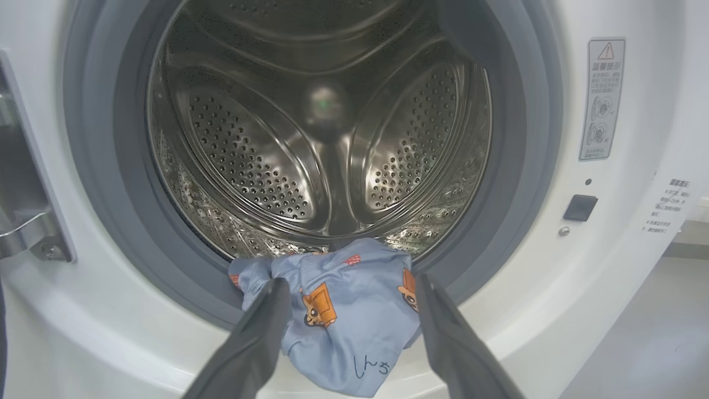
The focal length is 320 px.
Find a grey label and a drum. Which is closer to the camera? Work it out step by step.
Grey label: pixel (602, 99), depth ≈ 21.6 cm
Drum: pixel (321, 130), depth ≈ 54.6 cm
Comparison: 21.6 < 54.6
Answer: grey label
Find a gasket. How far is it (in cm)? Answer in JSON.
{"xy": [517, 163], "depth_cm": 24.2}
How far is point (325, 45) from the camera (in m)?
0.463
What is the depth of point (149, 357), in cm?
28.5
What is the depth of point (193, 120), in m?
0.533
